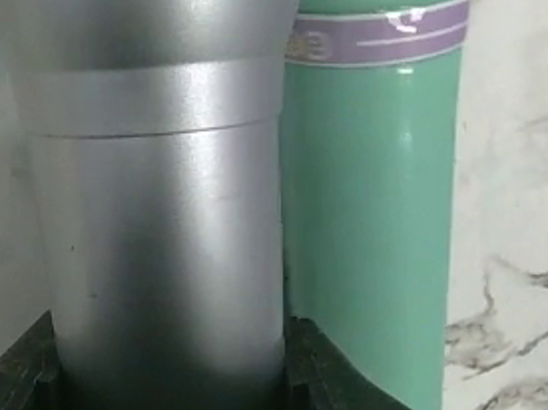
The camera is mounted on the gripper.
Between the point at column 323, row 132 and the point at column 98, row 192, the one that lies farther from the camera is the point at column 323, row 132.
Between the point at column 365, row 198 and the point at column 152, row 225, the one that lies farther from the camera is the point at column 365, row 198.
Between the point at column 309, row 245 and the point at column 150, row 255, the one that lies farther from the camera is the point at column 309, row 245.
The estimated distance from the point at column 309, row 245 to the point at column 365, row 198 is 1.4 centimetres.
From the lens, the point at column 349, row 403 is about 9.7 centimetres away.
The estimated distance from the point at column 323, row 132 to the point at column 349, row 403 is 5.5 centimetres.
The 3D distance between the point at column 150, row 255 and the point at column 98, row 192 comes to 1.0 centimetres.
